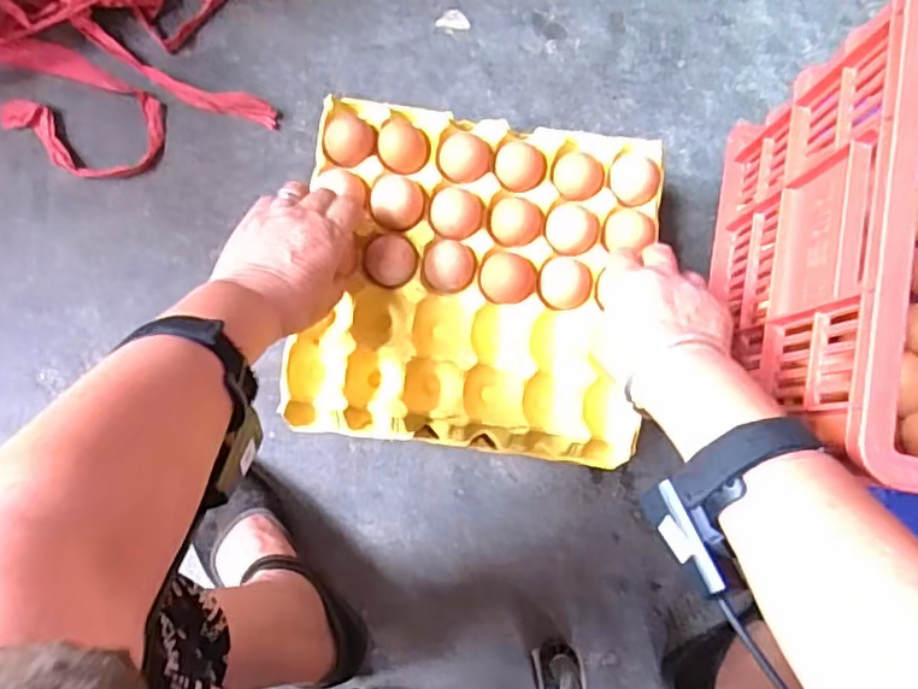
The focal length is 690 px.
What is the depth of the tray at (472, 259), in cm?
59.9
